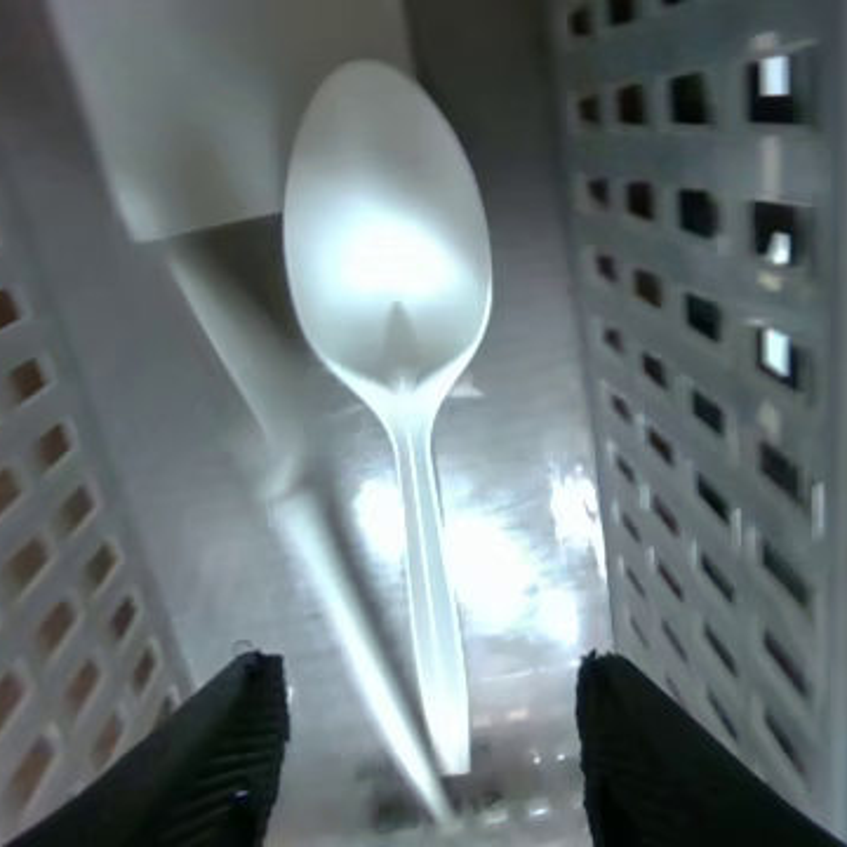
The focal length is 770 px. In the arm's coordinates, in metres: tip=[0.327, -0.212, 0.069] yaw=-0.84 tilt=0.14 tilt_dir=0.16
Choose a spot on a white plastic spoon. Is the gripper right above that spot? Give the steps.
White plastic spoon: at (387, 234)
Going straight down, the gripper lands at: (392, 460)
Error right in the picture ≈ -0.001 m
Error up in the picture ≈ 0.050 m
Picture right, in the arm's axes = (cos(yaw), sin(yaw)) = (cos(-0.84), sin(-0.84)) = (0.667, -0.745)
Picture up, in the arm's axes = (-sin(yaw), cos(yaw)) = (0.745, 0.667)
Move = error right · picture right + error up · picture up = -0.001 · (0.667, -0.745) + 0.050 · (0.745, 0.667) = (0.037, 0.034) m
New position = tip + move = (0.327, -0.212) + (0.037, 0.034) = (0.364, -0.178) m
Distance to move = √(0.037² + 0.034²) = 0.050 m
Lined up (within 0.02 m)? 0.050 ≥ 0.02, so no
